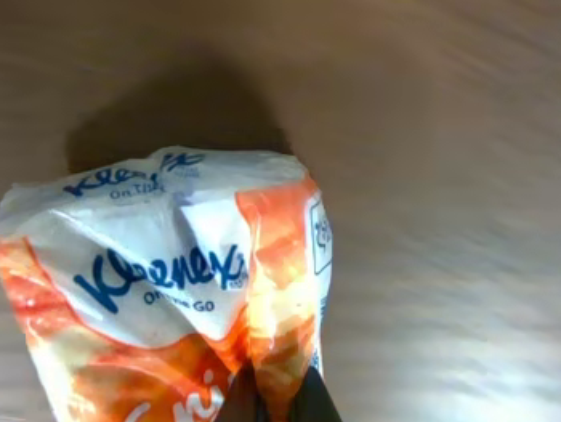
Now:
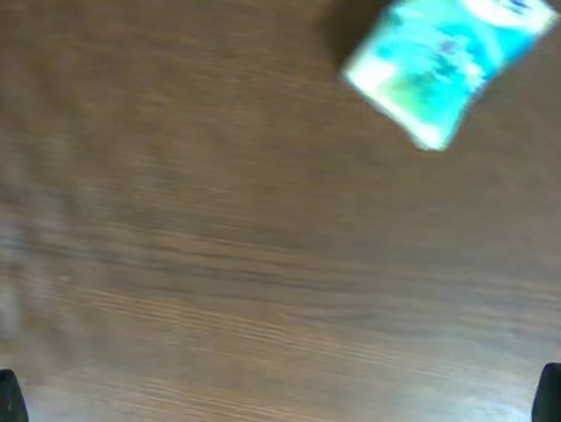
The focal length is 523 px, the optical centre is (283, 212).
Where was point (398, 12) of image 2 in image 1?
out of view
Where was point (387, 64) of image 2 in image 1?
out of view
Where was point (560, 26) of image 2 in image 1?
out of view
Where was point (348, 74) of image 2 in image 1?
out of view
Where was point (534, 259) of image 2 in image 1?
[468, 223]
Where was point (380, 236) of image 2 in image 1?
hidden
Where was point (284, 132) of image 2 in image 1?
out of view
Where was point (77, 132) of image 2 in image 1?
out of view
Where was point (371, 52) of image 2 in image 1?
out of view
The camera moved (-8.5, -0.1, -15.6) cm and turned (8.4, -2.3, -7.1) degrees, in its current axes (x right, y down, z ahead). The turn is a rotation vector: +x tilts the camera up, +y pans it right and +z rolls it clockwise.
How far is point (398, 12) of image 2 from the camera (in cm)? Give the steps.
Same point in image 1: out of view, so can't triangulate
Depth by eye ≈ 21.4 cm
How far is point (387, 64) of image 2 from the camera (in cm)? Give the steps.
Same point in image 1: out of view, so can't triangulate
Depth by eye ≈ 21.5 cm
